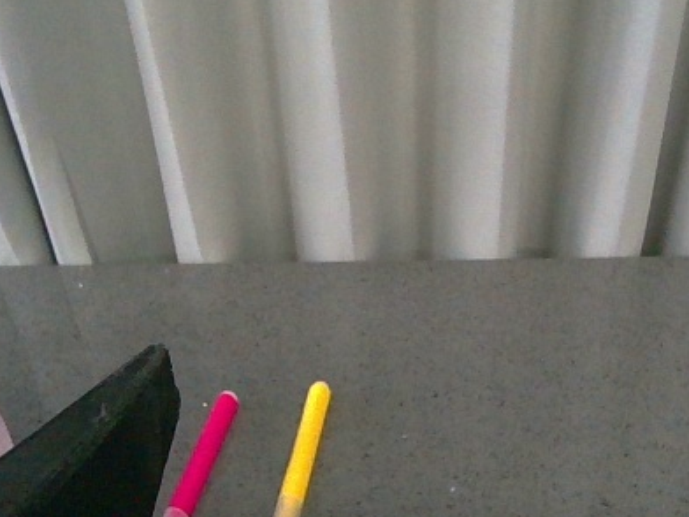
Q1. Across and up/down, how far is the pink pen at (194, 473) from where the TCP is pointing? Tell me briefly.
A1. Approximately 131 mm left and 282 mm down.

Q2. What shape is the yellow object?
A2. Long, thin and rounded at the end

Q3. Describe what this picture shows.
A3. A pink pen and a yellow pen lie on a grey surface in front of a pale curtain, with a dark gripper finger at the lower left.

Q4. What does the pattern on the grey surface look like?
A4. Fine speckles

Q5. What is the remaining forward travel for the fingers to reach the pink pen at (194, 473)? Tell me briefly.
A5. 212 mm along the approach axis.

